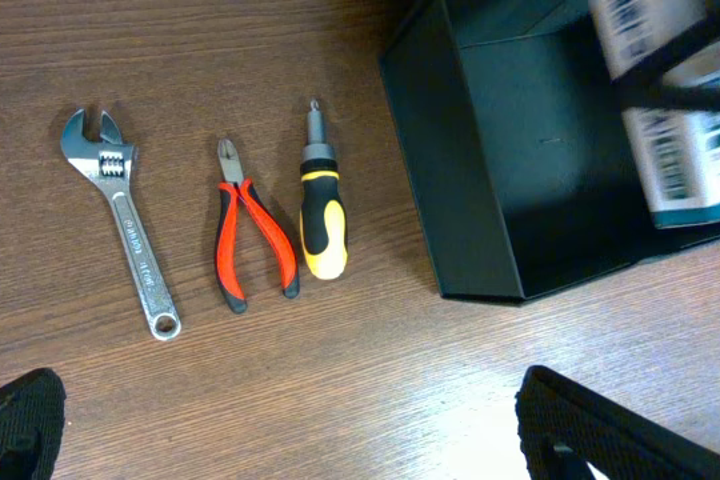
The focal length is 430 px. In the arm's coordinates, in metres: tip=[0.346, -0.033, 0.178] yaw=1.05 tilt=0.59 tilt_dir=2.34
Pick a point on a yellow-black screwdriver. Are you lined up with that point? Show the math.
Yellow-black screwdriver: at (322, 211)
Going straight down, the gripper lands at: (245, 322)
Error right in the picture ≈ 0.044 m
Error up in the picture ≈ 0.070 m
Picture right, in the arm's axes = (cos(yaw), sin(yaw)) = (cos(1.05), sin(1.05)) = (0.498, 0.867)
Picture up, in the arm's axes = (-sin(yaw), cos(yaw)) = (-0.867, 0.498)
Move = error right × picture right + error up × picture up = 0.044 × (0.498, 0.867) + 0.070 × (-0.867, 0.498) = (-0.039, 0.073) m
Goal = tip + move = (0.346, -0.033) + (-0.039, 0.073) = (0.307, 0.040) m
Distance to move = √((-0.039)² + 0.073²) = 0.083 m
Lined up (within 0.02 m)? 0.083 ≥ 0.02, so no
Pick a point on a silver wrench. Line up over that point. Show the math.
Silver wrench: at (103, 159)
Going straight down, the gripper lands at: (245, 322)
Error right in the picture ≈ -0.089 m
Error up in the picture ≈ 0.099 m
Picture right, in the arm's axes = (cos(yaw), sin(yaw)) = (cos(1.05), sin(1.05)) = (0.498, 0.867)
Picture up, in the arm's axes = (-sin(yaw), cos(yaw)) = (-0.867, 0.498)
Move = error right × picture right + error up × picture up = -0.089 × (0.498, 0.867) + 0.099 × (-0.867, 0.498) = (-0.130, -0.028) m
Goal = tip + move = (0.346, -0.033) + (-0.130, -0.028) = (0.216, -0.061) m
Distance to move = √((-0.130)² + (-0.028)²) = 0.133 m
Lined up before moving (within 0.02 m)? 0.133 ≥ 0.02, so no
